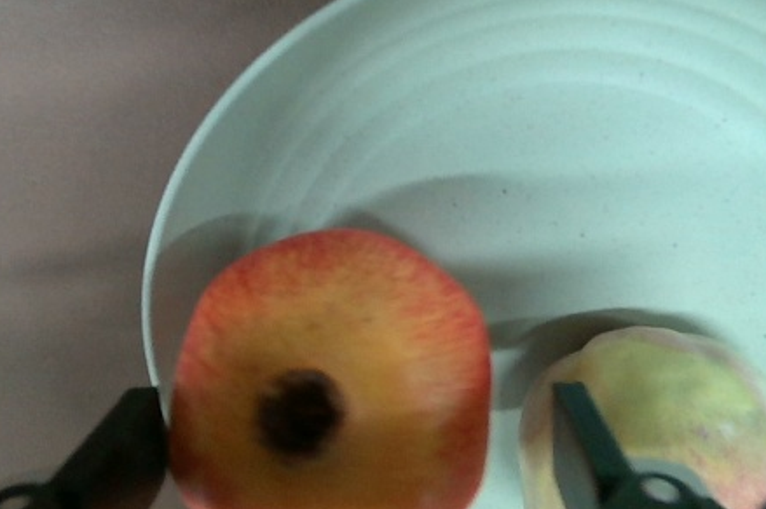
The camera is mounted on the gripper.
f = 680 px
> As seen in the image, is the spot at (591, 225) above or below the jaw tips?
Above.
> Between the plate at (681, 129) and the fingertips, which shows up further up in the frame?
The plate at (681, 129).
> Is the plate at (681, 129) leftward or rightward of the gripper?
Right.
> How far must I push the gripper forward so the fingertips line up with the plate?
1.0 cm.
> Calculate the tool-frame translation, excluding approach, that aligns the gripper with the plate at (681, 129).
Right: 8.0 cm, then up: 6.6 cm.
